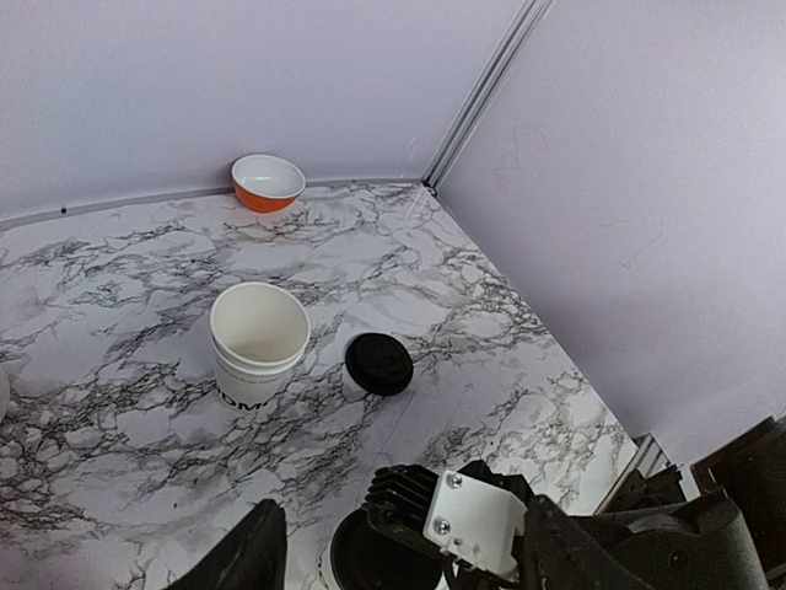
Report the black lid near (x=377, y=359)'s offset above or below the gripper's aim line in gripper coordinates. You'd move 18.7 centimeters down.
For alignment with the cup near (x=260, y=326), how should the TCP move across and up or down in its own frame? Shift 13.3 centimeters left and 9.0 centimeters down.
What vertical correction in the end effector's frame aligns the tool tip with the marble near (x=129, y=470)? You'd move 18.7 centimeters down.
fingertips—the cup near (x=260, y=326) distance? Looks like 31.4 centimeters.
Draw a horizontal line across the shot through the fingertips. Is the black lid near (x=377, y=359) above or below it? The black lid near (x=377, y=359) appears above the fingertips in the shot.
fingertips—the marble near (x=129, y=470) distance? Looks like 35.5 centimeters.
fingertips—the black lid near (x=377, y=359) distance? Looks like 41.4 centimeters.
